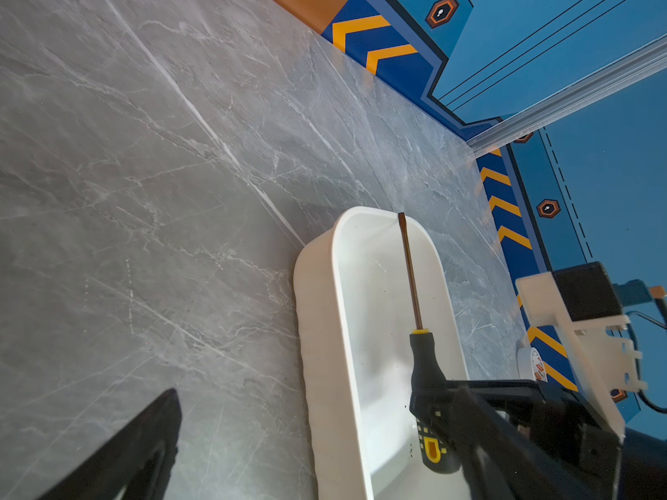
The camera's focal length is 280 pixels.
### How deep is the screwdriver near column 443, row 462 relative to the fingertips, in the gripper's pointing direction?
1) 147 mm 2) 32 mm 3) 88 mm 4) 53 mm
4

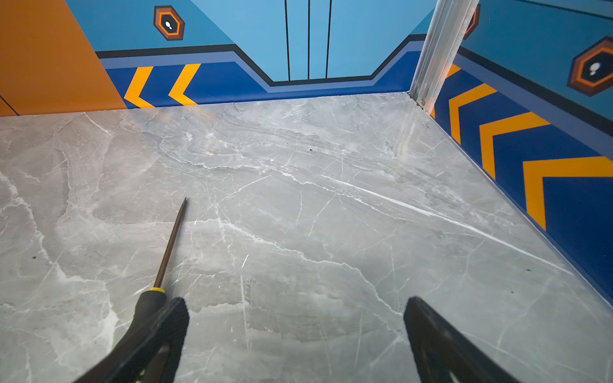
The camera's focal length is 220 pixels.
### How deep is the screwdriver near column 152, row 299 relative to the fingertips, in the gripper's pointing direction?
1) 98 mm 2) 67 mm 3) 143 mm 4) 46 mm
4

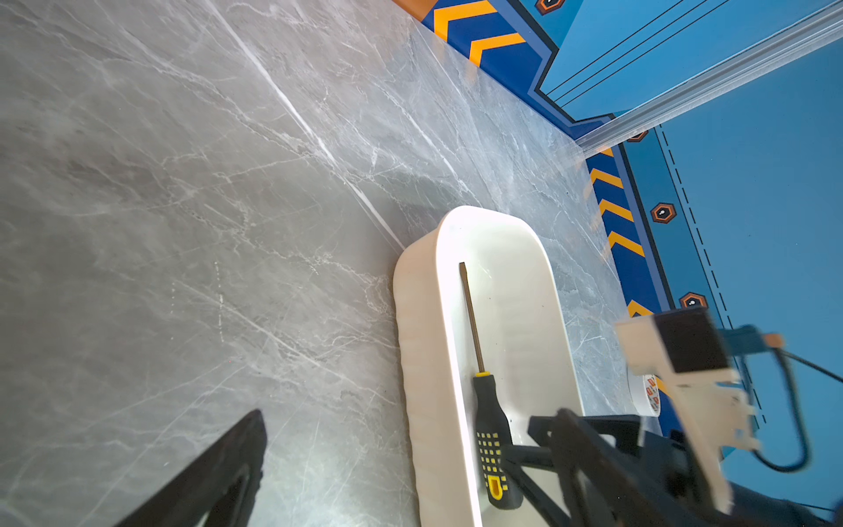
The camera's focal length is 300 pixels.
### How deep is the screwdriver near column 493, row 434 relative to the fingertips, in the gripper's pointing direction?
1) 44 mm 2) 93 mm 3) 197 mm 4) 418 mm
2

